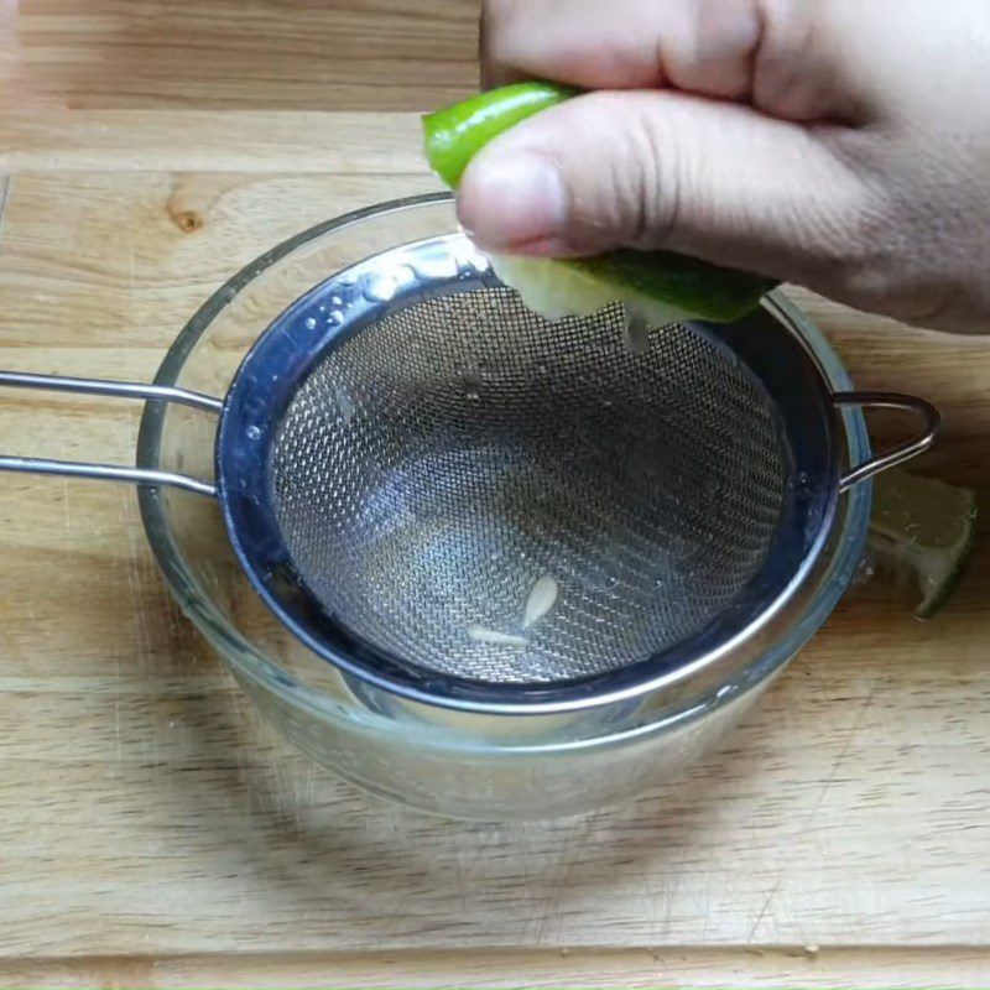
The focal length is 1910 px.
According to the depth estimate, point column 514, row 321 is 14.9 in from the camera.
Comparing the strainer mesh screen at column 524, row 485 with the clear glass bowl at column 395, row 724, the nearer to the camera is the clear glass bowl.
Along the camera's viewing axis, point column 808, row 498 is 12.8 in out.
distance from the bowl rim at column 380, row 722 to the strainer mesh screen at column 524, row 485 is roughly 3.8 in
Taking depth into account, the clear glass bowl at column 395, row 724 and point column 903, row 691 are 4.0 in apart.
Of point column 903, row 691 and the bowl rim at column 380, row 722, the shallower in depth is the bowl rim at column 380, row 722.
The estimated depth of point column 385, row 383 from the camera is 14.7 in.
